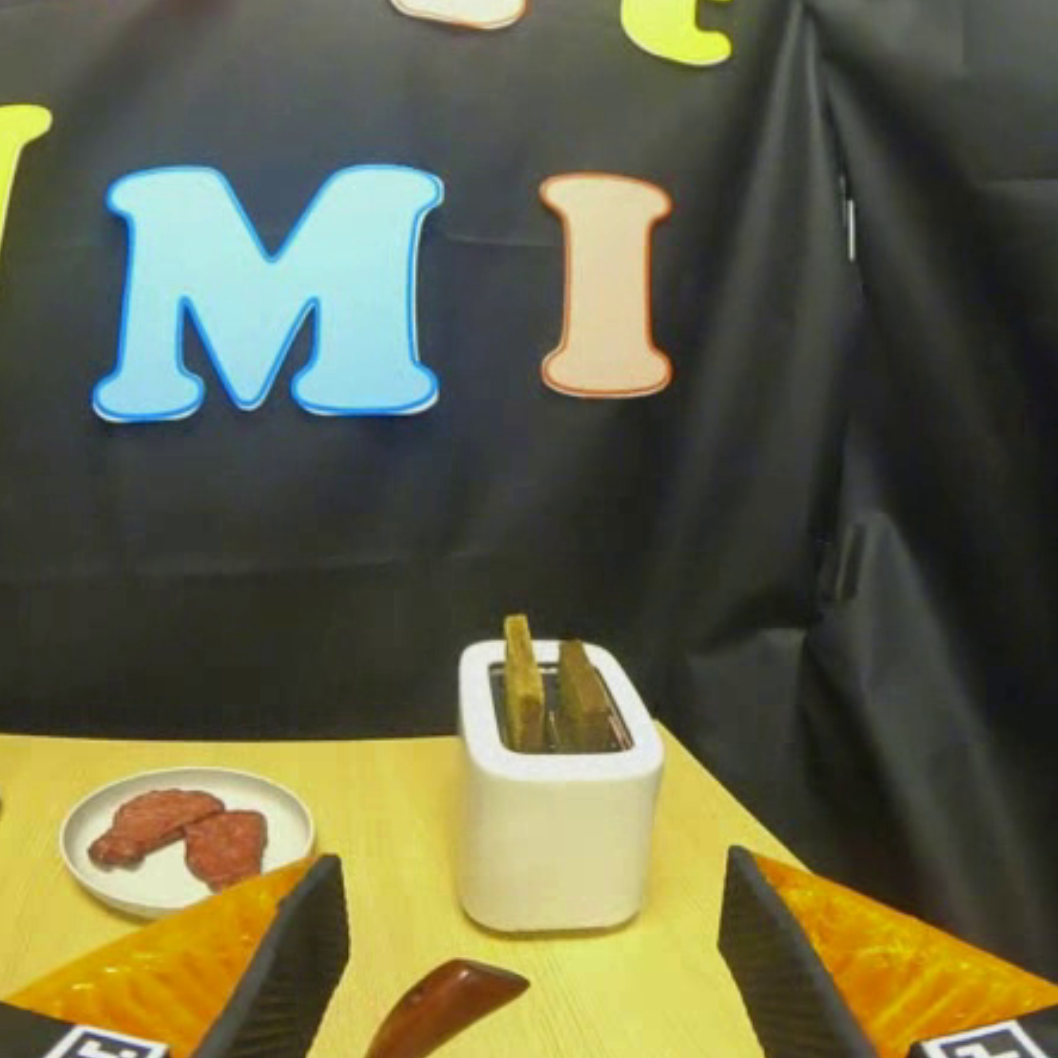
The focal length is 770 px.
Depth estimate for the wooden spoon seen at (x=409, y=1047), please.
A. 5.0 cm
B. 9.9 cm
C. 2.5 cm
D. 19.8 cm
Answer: D.
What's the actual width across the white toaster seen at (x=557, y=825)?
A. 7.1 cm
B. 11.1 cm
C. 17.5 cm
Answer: B.
